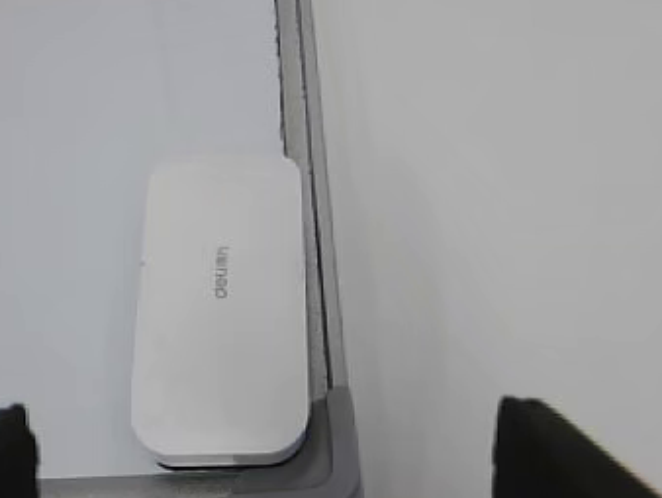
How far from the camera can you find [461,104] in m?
0.458

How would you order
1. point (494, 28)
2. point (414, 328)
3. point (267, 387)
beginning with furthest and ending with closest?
point (494, 28), point (414, 328), point (267, 387)

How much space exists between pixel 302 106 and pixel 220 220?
0.304ft

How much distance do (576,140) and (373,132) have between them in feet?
0.301

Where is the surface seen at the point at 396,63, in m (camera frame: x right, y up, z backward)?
(0.032, 0.090, -0.474)

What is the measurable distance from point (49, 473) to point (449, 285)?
17.3 centimetres

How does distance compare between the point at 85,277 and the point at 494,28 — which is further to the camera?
the point at 494,28

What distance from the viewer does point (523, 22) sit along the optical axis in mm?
492

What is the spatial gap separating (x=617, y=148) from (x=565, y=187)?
0.114ft

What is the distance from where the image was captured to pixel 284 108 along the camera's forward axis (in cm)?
43.8

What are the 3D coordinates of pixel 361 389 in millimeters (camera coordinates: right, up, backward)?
(12, -54, -369)

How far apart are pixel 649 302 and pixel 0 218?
27.1 centimetres

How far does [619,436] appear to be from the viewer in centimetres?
36.0

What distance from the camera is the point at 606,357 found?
37.9 cm

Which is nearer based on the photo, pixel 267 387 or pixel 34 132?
pixel 267 387

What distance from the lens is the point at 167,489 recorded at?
1.084 feet

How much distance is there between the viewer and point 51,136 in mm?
436

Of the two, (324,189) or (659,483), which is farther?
(324,189)

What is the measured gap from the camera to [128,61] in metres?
0.465

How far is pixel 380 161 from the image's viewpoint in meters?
0.436

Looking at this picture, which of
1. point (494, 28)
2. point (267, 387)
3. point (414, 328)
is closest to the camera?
point (267, 387)

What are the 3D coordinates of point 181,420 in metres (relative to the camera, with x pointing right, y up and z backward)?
(-0.050, -0.058, -0.319)

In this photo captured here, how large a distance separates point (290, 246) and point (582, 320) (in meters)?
0.121
